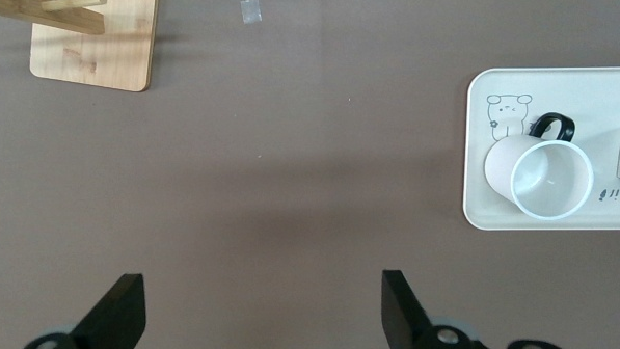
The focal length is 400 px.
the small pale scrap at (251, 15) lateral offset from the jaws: 42 millimeters to the left
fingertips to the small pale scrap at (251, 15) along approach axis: 384 millimeters
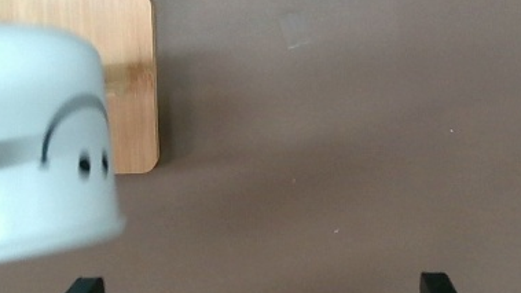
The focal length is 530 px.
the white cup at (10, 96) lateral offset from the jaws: 93 millimeters to the left
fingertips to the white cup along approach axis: 30 millimeters
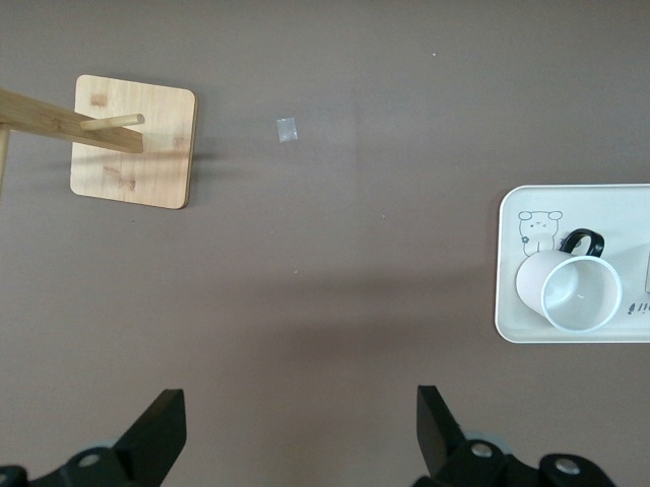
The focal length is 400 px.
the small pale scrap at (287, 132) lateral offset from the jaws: 44 millimeters to the left
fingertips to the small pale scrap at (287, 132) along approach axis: 382 millimeters
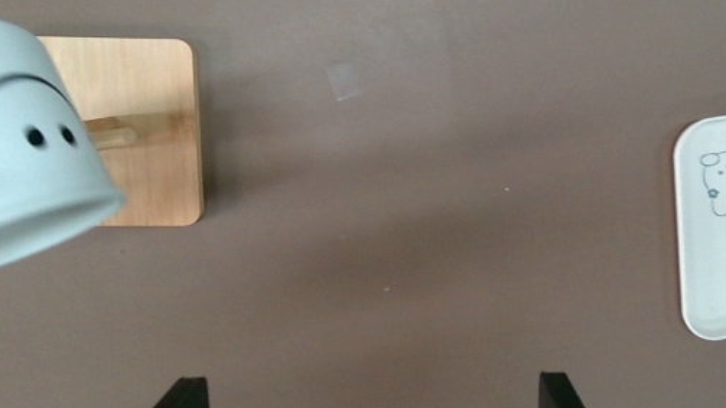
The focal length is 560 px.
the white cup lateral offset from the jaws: 140 millimeters to the left
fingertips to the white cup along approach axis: 56 millimeters
